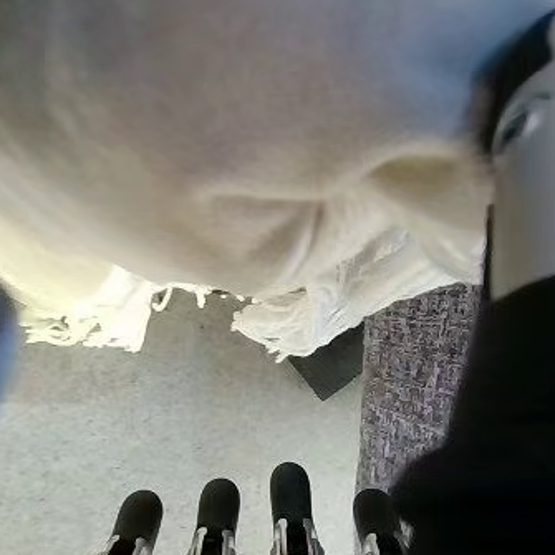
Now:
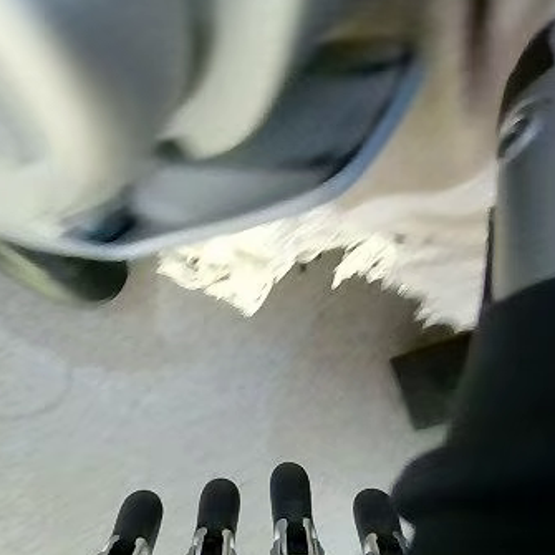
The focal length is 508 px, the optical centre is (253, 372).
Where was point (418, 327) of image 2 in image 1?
hidden
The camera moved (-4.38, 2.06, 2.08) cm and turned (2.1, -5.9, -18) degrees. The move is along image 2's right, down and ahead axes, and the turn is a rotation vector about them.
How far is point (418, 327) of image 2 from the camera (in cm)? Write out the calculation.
Same point in image 1: hidden, so can't triangulate
Depth by eye ~ 43.9 cm
